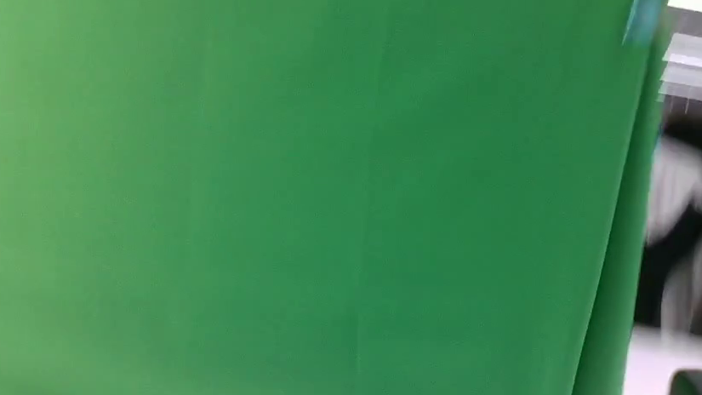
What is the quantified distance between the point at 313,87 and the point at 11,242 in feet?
0.854

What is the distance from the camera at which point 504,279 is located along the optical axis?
577mm

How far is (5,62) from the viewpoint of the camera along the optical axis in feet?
1.949

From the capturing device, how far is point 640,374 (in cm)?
103.7

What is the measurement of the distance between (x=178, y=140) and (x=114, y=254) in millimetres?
103

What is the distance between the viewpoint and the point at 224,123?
22.87 inches

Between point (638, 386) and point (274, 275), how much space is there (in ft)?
2.039

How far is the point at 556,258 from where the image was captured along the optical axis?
1.879 ft

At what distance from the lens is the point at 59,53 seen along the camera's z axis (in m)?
0.588

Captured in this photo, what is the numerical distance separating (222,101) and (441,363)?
0.845 feet

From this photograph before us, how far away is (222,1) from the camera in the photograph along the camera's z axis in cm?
56.6

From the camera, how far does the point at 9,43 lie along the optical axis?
59.1 centimetres

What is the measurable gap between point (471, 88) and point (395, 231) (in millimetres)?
121

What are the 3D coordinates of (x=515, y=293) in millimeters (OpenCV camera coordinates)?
(125, 73, 579)

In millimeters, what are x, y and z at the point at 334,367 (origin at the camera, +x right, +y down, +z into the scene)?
(-13, 133, 606)

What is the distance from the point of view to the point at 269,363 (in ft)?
2.009

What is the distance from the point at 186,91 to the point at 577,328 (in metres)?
0.346

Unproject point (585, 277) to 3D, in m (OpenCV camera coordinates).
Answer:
(0.181, 0.062, 0.579)
